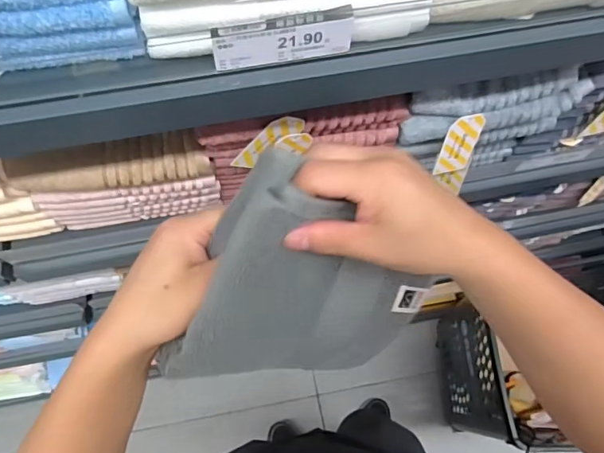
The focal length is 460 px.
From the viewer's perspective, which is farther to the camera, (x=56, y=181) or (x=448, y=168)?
(x=448, y=168)

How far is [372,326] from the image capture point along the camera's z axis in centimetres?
40.3

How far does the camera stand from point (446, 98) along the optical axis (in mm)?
448

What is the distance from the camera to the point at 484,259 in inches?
11.09

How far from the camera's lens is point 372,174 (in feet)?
0.908

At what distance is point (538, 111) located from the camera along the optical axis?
0.491 metres

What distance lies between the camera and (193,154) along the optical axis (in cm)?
46.3

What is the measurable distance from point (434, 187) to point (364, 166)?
0.046 meters

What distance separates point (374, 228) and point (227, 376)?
132.1 centimetres

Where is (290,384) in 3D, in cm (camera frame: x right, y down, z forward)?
(-4.1, 52.8, 154.2)

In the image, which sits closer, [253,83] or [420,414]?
[253,83]

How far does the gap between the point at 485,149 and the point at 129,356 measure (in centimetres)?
50.6

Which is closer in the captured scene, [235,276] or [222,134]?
[235,276]

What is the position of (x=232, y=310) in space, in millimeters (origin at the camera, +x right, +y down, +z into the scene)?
(-44, 54, 293)

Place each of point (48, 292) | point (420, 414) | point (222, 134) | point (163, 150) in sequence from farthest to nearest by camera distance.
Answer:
point (420, 414) > point (48, 292) > point (163, 150) > point (222, 134)

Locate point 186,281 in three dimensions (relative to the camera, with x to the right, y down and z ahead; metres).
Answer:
(-0.076, 0.036, 0.300)

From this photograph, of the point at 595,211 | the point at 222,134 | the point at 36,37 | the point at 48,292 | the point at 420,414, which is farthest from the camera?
the point at 420,414

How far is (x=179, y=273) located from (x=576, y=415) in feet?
0.953

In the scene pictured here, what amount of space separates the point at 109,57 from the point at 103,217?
264mm

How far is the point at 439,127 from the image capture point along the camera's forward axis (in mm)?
476

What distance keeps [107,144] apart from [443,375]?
1.346m

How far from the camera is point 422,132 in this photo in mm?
475

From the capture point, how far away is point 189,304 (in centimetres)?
30.0
